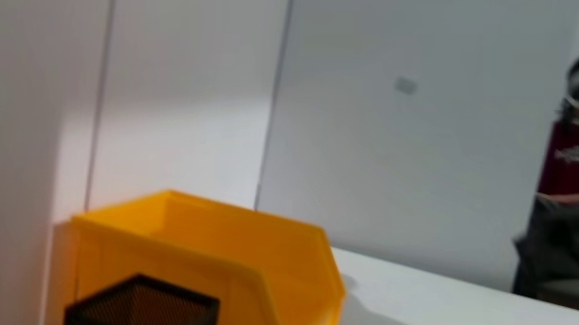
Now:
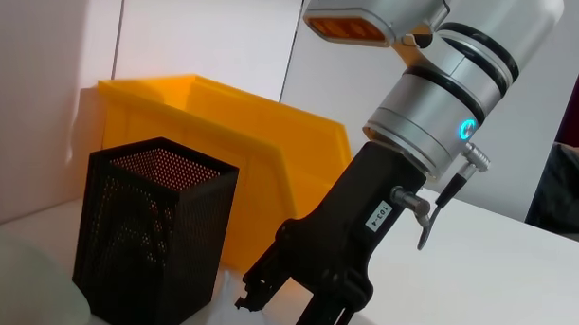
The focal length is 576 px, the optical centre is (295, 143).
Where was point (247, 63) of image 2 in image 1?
[221, 165]
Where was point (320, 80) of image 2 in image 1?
[295, 169]
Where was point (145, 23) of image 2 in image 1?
[115, 148]
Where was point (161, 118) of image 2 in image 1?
[137, 249]
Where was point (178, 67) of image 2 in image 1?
[152, 183]
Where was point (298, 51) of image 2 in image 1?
[270, 144]
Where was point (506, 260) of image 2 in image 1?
out of view
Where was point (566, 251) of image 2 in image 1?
[556, 324]
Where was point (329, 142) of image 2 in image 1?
[308, 248]
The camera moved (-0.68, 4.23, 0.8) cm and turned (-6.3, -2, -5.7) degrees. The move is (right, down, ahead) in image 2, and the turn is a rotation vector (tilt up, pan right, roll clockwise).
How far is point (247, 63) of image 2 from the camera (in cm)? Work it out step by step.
Match in image 1: (221, 165)
Lens distortion: small
With the camera's turn undone = (221, 165) rotated by (6.3, 2, 5.7) degrees = (243, 95)
Disparity in y = 95 - 63 = 32 px
Pixels from centre = 95 - 143 = -48 px
Depth = (focal length * move down - pixels from centre * move ahead) / disparity = (576 * 4.23 - (-48) * 0.8) / 32 = (2436.48 - (-38.4)) / 32 = 2474.88 / 32 = 77.3 cm
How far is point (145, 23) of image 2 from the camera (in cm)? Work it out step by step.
Match in image 1: (115, 148)
Lens distortion: small
With the camera's turn undone = (115, 148) rotated by (6.3, 2, 5.7) degrees = (139, 68)
Disparity in y = 68 - 23 = 45 px
Pixels from centre = 68 - 143 = -75 px
Depth = (focal length * move down - pixels from centre * move ahead) / disparity = (576 * 4.23 - (-75) * 0.8) / 45 = (2436.48 - (-60)) / 45 = 2496.48 / 45 = 55.5 cm
